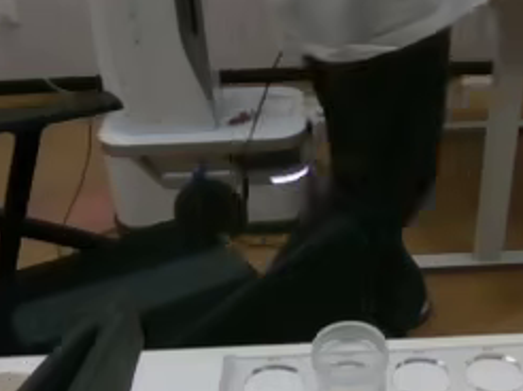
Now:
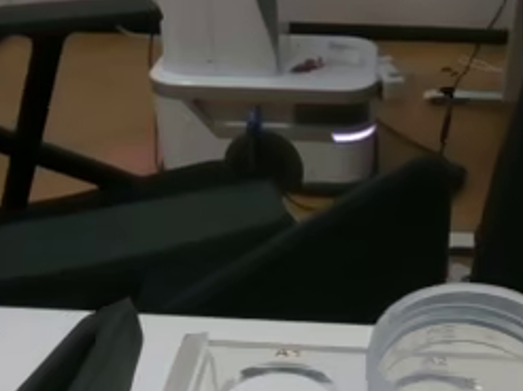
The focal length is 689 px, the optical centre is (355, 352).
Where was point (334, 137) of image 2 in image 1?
[273, 180]
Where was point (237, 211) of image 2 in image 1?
[213, 271]
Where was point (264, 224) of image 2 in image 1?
[235, 278]
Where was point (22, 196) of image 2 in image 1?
[11, 265]
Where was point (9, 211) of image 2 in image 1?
[4, 280]
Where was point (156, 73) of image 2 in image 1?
[104, 135]
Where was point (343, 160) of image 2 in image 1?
[282, 199]
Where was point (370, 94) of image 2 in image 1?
[302, 137]
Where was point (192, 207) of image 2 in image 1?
[180, 270]
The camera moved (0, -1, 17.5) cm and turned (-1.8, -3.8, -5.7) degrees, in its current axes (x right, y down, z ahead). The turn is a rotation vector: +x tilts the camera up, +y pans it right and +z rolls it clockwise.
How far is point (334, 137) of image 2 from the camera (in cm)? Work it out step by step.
Same point in image 1: (273, 180)
Lens distortion: small
With the camera's turn undone = (273, 180) rotated by (1.8, 3.8, 5.7) degrees = (337, 153)
Shift in y = 153 − 137 = 16 px
Pixels from centre = 153 − 352 = -199 px
Depth = (focal length × move down − pixels from centre × move ahead) ÷ shift = (689 × (-1) − (-199) × 17.5) ÷ 16 = (-689 − (-3482.5)) ÷ 16 = 2793.5 ÷ 16 = 174.6 cm
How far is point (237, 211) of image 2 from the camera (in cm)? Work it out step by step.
Same point in image 1: (213, 271)
Lens distortion: small
With the camera's turn undone = (213, 271) rotated by (1.8, 3.8, 5.7) degrees = (269, 239)
Shift in x = 269 − 237 = 32 px
Pixels from centre = 269 − 355 = -86 px
Depth = (focal length × move right − pixels from centre × move ahead) ÷ shift = (689 × 0 − (-86) × 17.5) ÷ 32 = (0 − (-1505)) ÷ 32 = 1505 ÷ 32 = 47.0 cm
